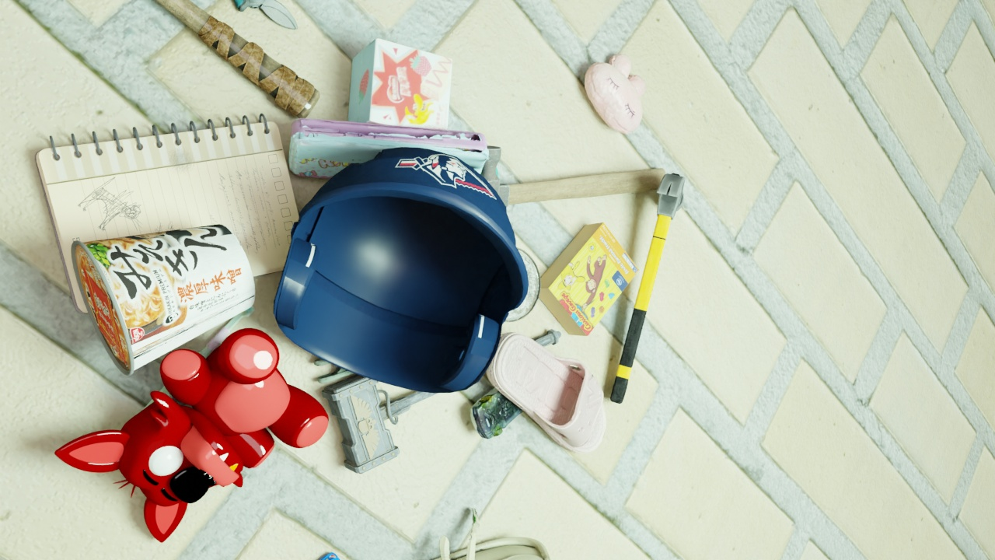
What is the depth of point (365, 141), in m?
0.765
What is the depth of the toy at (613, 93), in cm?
99.0
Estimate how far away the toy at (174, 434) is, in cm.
68.1
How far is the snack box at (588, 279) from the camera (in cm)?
95.8
